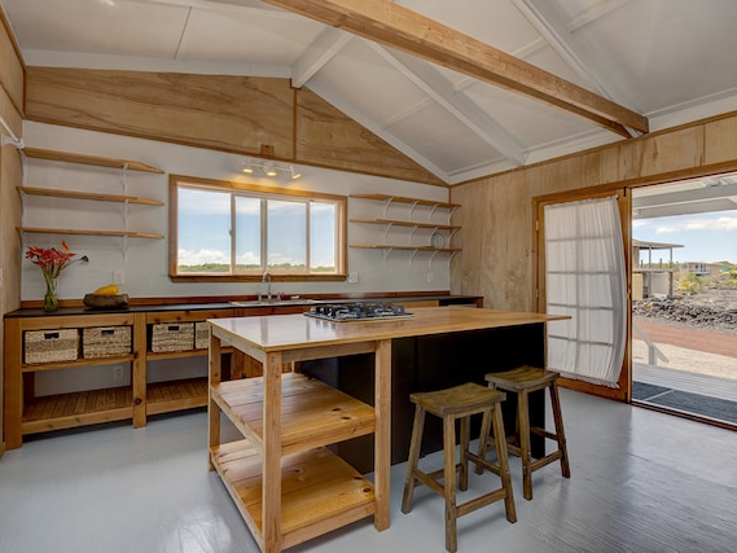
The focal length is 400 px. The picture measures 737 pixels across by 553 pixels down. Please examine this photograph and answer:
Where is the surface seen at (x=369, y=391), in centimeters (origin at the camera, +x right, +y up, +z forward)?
(1, -64, 225)

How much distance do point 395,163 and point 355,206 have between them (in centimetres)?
84

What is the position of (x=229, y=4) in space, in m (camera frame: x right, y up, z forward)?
(-0.98, 1.92, 2.83)

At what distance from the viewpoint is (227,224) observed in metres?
4.06

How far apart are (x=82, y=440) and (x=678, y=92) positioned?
515cm

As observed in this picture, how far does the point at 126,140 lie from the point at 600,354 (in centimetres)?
480

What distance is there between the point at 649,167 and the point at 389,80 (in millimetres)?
2518

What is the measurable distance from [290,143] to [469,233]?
2523 mm

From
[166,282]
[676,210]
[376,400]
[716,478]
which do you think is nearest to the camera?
[376,400]

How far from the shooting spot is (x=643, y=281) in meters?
4.87

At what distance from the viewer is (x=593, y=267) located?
13.1 feet

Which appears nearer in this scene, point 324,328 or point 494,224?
point 324,328

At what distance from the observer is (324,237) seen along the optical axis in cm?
470

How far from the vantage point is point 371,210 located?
4928 mm

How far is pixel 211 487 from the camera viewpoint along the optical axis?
217 cm

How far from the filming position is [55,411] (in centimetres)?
287

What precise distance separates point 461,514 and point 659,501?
118 cm

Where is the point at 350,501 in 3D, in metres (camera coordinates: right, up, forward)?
(-0.08, -1.02, 1.83)

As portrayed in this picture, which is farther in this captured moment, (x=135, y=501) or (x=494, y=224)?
(x=494, y=224)

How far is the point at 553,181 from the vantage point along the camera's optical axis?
14.2ft

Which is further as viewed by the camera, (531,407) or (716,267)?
(716,267)

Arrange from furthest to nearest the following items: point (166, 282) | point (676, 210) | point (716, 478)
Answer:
point (676, 210)
point (166, 282)
point (716, 478)

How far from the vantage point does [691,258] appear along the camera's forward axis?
442 cm
